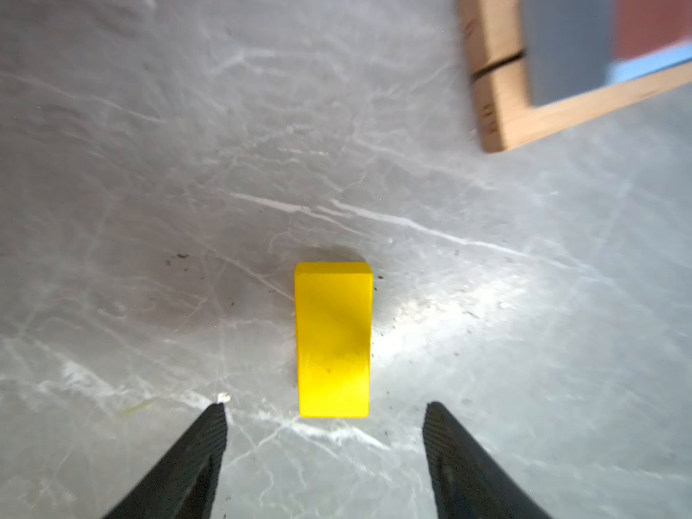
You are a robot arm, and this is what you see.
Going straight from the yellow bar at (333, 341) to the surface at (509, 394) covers nine centimetres.
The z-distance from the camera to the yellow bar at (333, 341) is twelve centimetres.
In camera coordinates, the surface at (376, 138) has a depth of eleven centimetres.
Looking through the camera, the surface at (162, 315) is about twelve centimetres away.
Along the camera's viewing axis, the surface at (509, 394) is fifteen centimetres out.
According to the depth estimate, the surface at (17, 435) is fourteen centimetres from the camera.
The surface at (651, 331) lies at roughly fourteen centimetres from the camera.
